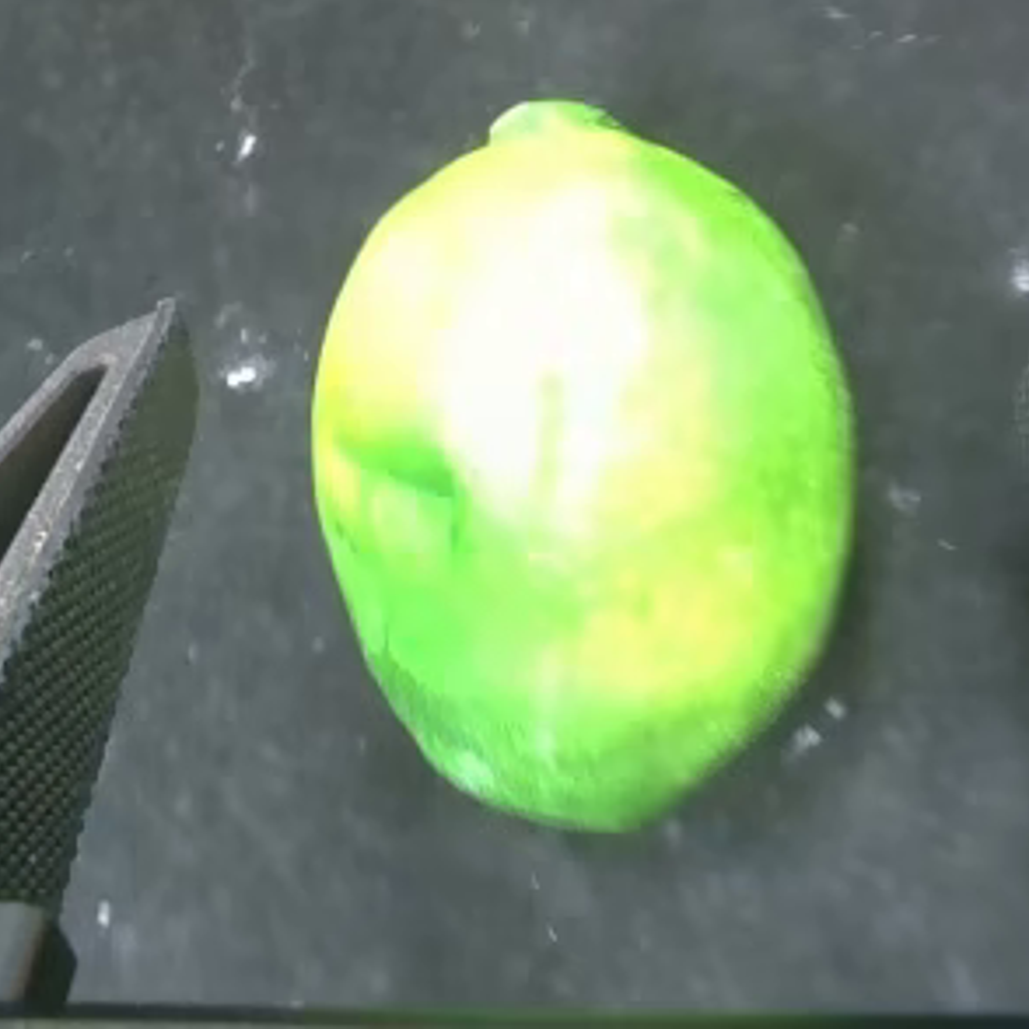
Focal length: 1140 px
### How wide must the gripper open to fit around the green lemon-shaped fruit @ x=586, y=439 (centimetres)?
6.3cm.

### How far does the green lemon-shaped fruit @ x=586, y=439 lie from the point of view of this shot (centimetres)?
11.1cm.

